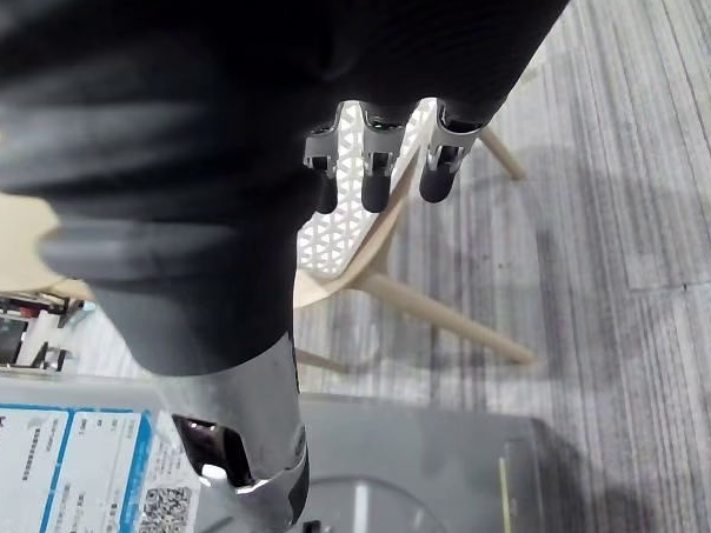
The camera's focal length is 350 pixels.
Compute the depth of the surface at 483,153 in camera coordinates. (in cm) 77.0
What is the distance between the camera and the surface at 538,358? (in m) 0.575
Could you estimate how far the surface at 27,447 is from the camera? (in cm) 14.0
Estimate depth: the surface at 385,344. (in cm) 80.4
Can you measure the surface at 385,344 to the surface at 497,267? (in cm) 29.4
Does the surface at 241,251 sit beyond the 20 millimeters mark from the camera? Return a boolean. true
